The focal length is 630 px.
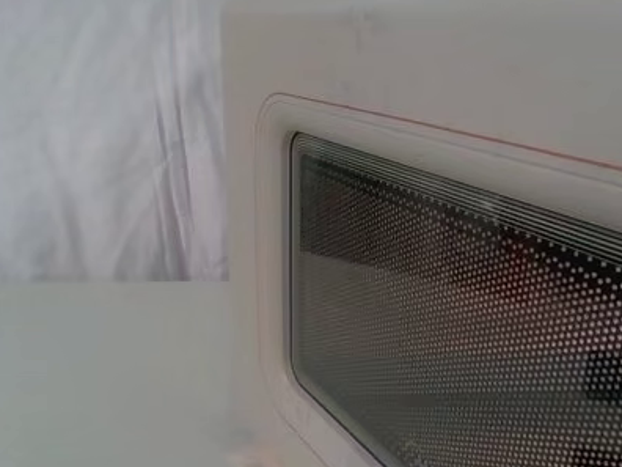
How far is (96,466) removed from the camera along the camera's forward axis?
36.4 centimetres

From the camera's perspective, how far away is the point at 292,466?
325 mm

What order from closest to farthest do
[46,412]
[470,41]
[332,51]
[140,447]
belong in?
[470,41], [332,51], [140,447], [46,412]

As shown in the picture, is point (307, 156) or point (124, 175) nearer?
point (307, 156)

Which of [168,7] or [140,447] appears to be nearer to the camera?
[140,447]

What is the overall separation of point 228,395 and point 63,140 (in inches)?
14.31

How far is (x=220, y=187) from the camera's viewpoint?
673 mm

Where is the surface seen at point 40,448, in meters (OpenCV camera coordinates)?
(-0.165, 0.132, 0.380)

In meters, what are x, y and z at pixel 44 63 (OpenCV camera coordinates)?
(-0.259, -0.165, 0.639)

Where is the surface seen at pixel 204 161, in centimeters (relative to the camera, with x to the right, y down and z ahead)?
(-11.0, -7.5, 66.9)

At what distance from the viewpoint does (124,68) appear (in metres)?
0.642

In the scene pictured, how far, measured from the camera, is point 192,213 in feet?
2.245

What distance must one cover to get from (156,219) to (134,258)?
52 mm

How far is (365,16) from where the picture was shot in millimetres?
214

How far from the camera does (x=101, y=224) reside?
0.685 metres

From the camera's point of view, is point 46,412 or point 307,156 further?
point 46,412

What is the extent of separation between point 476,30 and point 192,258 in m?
0.562

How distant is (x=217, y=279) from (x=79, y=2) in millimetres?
304

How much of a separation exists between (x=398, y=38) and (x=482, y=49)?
39 mm

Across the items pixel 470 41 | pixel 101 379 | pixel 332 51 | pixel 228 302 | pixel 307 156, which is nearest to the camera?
pixel 470 41

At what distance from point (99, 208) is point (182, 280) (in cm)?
11.6

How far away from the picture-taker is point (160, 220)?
68.6 centimetres

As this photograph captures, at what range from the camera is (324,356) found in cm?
28.1
